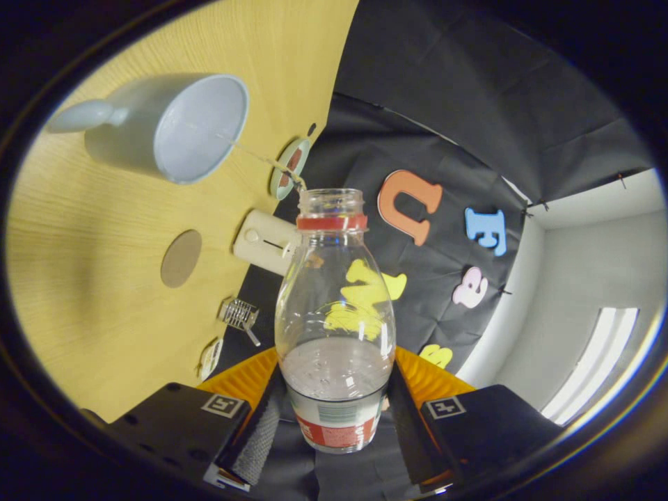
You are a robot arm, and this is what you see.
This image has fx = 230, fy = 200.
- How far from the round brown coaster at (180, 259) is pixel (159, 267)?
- Around 0.055 metres.
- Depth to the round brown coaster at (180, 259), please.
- The depth is 0.305 metres.
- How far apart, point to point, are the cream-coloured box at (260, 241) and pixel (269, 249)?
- It comes to 0.029 metres.
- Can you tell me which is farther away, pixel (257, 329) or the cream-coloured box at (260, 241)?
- Pixel (257, 329) sits farther back.
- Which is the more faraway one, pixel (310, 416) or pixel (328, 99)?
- Pixel (328, 99) is farther.
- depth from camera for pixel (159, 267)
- Pixel (159, 267) sits about 0.251 metres away.
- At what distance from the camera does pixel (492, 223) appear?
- 1.112 metres, roughly.
